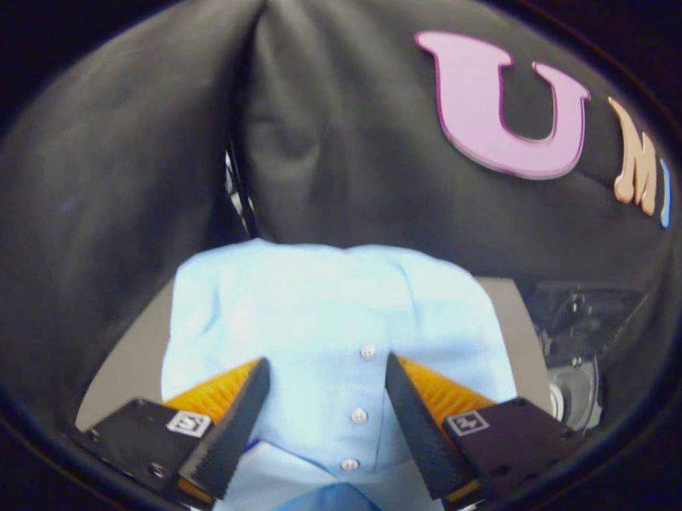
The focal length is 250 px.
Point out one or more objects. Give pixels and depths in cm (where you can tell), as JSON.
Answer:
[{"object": "dark machine", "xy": [581, 343]}, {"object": "light blue button-up shirt", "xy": [314, 320]}, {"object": "grey tabletop", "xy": [127, 365]}, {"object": "black cloth wall", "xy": [337, 141], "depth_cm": 35.3}]

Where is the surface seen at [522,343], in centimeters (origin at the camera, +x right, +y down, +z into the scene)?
(15.6, 8.2, 15.3)

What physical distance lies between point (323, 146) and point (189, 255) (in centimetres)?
27.8

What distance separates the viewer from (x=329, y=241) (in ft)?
1.527

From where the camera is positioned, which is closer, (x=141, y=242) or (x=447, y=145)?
(x=141, y=242)

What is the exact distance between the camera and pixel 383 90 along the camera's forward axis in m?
0.284

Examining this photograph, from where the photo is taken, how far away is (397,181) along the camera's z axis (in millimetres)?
384

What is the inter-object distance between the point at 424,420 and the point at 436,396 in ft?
0.072

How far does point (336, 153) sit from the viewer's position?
1.209ft

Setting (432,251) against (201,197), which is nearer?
(201,197)

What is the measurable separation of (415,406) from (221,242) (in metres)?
0.369

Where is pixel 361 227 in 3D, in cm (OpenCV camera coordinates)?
(3.9, -6.0, 45.6)

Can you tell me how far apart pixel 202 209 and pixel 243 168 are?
0.372 ft

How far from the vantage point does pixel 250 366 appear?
12.5 centimetres

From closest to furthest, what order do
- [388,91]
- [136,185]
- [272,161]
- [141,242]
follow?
[136,185], [141,242], [388,91], [272,161]

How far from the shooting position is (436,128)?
12.01 inches

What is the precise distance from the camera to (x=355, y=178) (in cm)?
39.6

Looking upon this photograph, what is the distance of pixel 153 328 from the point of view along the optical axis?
176 mm
